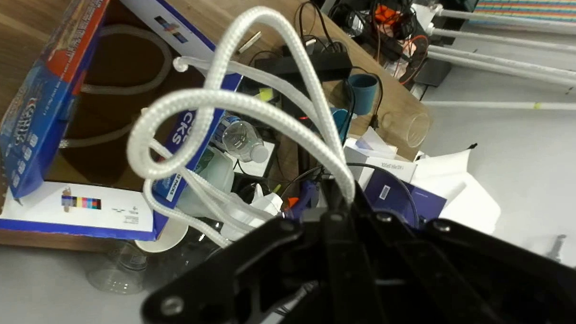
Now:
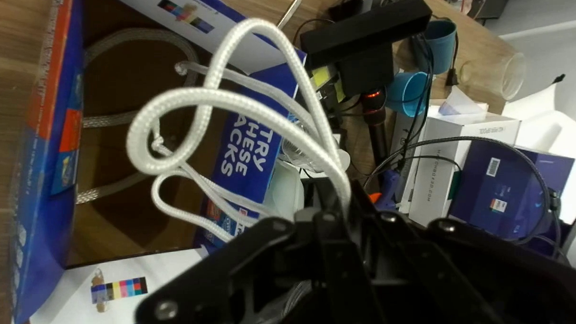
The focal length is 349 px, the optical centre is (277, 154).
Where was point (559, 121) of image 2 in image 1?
[466, 180]
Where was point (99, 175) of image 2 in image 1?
[71, 130]
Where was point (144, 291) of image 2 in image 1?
[98, 207]
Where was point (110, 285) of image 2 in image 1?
[75, 198]
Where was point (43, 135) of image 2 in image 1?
[67, 80]
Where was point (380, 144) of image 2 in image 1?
[304, 159]
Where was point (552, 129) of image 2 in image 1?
[460, 185]
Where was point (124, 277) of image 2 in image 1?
[86, 195]
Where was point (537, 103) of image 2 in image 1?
[453, 163]
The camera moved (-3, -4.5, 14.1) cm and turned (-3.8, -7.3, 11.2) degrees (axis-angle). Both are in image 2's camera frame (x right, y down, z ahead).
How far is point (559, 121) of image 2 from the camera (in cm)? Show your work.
Match in image 1: (466, 180)
Lens distortion: small
Corrected for the turn = (466, 180) rotated by (3.8, 7.3, -11.2) degrees = (527, 113)
Shift in x = 527 - 559 = -32 px
Pixels from centre = 527 - 277 = 250 px
Depth = (focal length * move right - pixels from centre * move ahead) / shift = (349 * (-3) - 250 * 14.1) / (-32) = (-1047 - 3525) / (-32) = -4572 / (-32) = 142.9 cm
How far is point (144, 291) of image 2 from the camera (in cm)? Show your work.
Match in image 1: (98, 207)
Lens distortion: small
Corrected for the turn = (98, 207) rotated by (3.8, 7.3, -11.2) degrees = (163, 209)
Shift in y = 209 - 291 = -82 px
Pixels from centre = 209 - 154 = 55 px
Depth = (focal length * move down - pixels from centre * move ahead) / shift = (349 * (-4.5) - 55 * 14.1) / (-82) = (-1570.5 - 775.5) / (-82) = -2346 / (-82) = 28.6 cm
